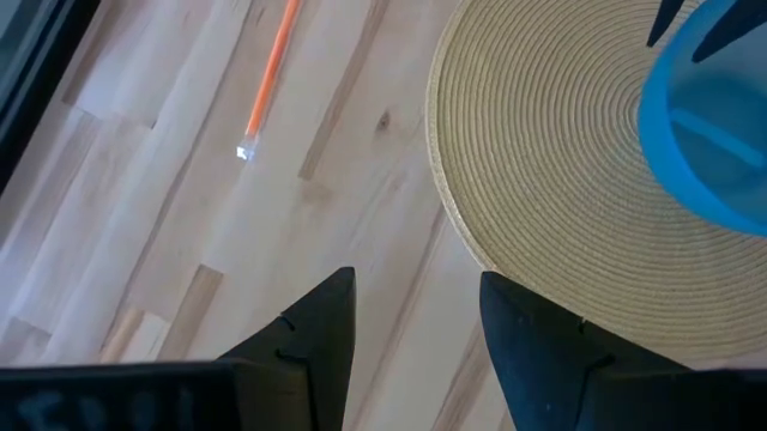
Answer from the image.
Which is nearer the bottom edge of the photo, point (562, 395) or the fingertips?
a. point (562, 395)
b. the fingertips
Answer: a
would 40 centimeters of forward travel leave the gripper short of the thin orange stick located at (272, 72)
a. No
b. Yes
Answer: a
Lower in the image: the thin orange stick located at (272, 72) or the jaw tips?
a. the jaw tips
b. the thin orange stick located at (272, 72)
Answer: a
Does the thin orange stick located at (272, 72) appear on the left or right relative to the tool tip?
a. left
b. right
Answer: a
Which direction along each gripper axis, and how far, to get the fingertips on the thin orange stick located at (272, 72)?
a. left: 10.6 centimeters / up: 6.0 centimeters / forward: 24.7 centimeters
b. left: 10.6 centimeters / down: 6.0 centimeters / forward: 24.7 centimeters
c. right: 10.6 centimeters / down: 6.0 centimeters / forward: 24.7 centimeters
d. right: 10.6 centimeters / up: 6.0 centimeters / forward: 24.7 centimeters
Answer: a
